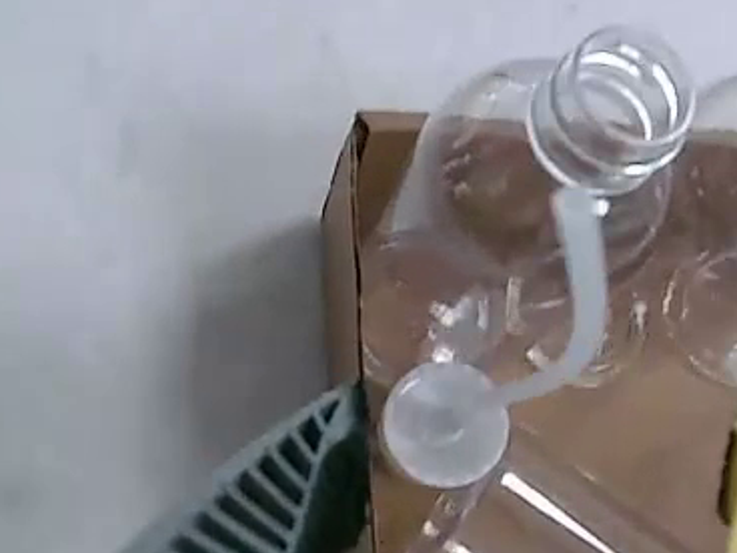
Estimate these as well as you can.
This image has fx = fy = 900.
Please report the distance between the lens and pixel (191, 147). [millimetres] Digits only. 232
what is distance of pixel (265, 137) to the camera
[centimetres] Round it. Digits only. 24
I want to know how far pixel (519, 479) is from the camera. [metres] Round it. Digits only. 0.21
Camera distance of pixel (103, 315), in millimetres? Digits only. 210
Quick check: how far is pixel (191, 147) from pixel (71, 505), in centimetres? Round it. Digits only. 9
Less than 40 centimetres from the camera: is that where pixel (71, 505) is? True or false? true
